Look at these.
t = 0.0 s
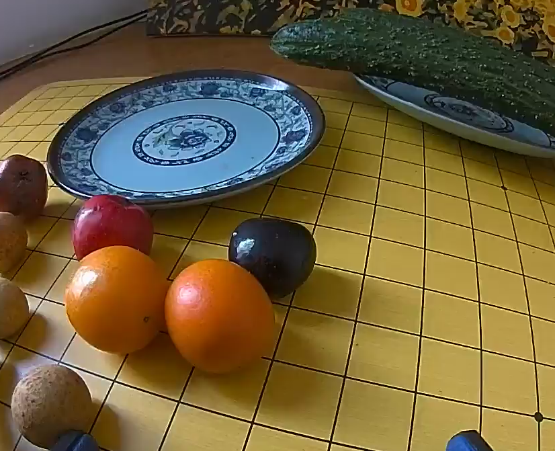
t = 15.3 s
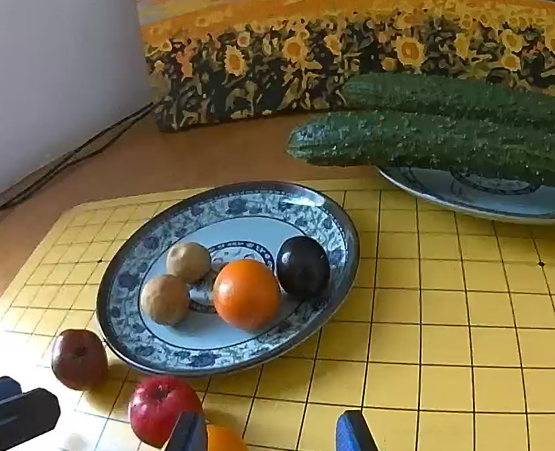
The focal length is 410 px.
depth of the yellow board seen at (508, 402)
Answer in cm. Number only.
14
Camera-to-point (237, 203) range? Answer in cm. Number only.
27
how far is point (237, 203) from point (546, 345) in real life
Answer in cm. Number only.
20
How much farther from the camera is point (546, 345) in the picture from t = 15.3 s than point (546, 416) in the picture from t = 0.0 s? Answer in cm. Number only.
5
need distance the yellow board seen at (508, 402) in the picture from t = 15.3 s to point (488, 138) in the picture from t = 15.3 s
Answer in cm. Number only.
14
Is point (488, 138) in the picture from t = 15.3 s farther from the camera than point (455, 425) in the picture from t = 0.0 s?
yes
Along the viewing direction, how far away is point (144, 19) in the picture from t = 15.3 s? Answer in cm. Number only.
41
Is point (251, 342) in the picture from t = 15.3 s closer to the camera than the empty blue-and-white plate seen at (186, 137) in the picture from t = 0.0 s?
yes
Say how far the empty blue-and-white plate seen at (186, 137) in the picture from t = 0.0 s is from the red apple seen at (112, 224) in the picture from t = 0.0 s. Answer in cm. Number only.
10
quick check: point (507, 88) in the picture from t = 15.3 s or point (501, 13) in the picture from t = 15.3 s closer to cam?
point (507, 88) in the picture from t = 15.3 s
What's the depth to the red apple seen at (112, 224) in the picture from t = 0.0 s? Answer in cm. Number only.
14
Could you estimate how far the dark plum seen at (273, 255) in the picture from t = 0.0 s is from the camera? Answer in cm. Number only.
13
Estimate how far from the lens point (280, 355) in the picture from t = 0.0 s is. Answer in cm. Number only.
13
